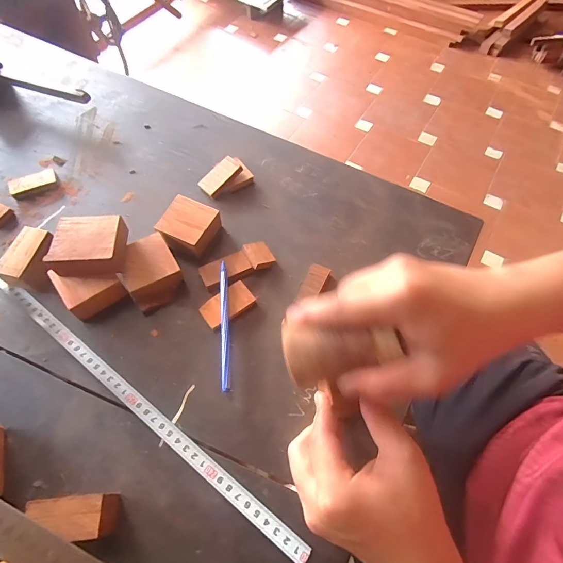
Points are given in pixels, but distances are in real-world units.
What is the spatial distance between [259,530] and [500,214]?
1682 mm

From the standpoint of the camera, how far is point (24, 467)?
1.033ft

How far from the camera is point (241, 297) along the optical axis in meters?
0.388

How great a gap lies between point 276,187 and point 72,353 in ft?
0.986

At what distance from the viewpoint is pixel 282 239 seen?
437 mm

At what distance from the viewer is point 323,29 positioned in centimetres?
225.7

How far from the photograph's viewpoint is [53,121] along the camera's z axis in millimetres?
543

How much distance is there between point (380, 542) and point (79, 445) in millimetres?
258

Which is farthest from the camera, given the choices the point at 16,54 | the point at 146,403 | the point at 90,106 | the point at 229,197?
the point at 16,54

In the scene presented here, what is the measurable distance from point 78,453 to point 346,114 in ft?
6.299

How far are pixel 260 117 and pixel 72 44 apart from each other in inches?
44.00

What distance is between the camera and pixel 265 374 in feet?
1.164

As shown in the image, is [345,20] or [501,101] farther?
[345,20]

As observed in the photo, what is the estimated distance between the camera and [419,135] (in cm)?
178.1

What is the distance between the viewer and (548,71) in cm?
202.6

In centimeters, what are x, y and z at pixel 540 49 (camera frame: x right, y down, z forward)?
(142.7, -128.0, 202.3)

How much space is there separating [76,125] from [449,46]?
94.60 inches

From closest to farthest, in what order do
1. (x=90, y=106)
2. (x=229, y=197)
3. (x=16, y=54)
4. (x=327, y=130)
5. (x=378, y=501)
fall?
(x=378, y=501), (x=229, y=197), (x=90, y=106), (x=16, y=54), (x=327, y=130)

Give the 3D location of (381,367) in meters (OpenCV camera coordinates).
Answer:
(0.065, 0.056, 0.239)

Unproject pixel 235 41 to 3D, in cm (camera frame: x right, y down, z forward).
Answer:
(-28.5, -148.2, 226.7)

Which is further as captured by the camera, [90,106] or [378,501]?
[90,106]

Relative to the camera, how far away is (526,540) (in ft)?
1.022

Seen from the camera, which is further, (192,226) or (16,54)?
(16,54)
